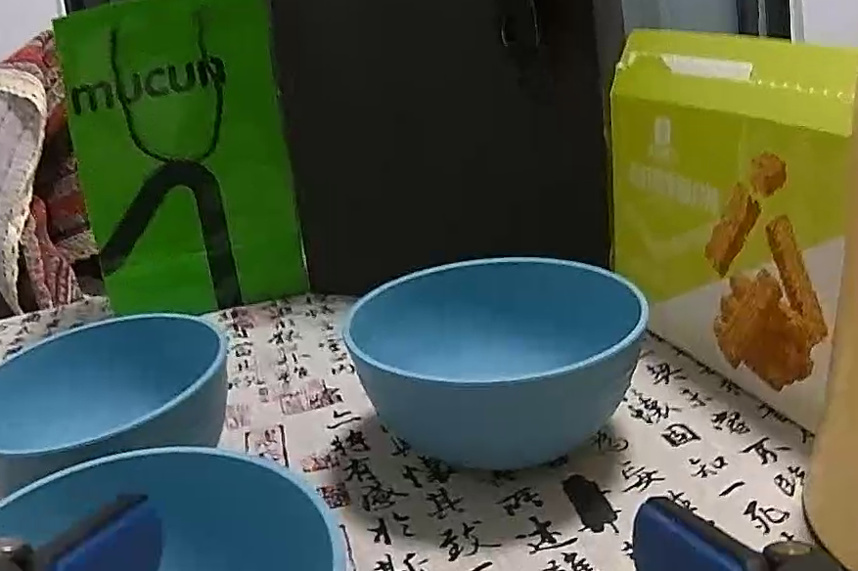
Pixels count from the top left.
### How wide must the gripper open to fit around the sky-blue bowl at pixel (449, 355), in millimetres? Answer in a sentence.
To fit around the sky-blue bowl at pixel (449, 355), the fingers should spread 128 millimetres.

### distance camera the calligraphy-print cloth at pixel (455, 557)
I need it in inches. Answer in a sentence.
Seen from the camera, the calligraphy-print cloth at pixel (455, 557) lies at a depth of 12.2 inches.

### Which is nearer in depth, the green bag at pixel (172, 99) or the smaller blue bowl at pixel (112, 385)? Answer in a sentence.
From the camera's viewpoint, the closer of the green bag at pixel (172, 99) and the smaller blue bowl at pixel (112, 385) is the smaller blue bowl.

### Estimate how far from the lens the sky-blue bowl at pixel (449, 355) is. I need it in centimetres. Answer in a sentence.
In camera coordinates, the sky-blue bowl at pixel (449, 355) has a depth of 43.6 centimetres.

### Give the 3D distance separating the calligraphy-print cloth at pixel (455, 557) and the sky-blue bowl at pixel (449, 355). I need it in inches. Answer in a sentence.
The 3D distance between the calligraphy-print cloth at pixel (455, 557) and the sky-blue bowl at pixel (449, 355) comes to 6.0 inches.

